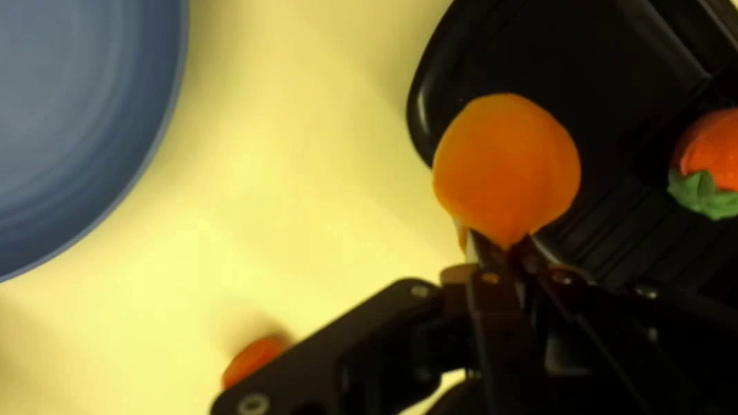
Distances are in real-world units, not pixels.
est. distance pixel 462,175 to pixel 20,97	7.9 in
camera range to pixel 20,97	9.2 in
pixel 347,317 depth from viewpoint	4.4 in
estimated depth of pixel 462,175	6.4 in
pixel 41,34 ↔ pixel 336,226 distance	6.1 in
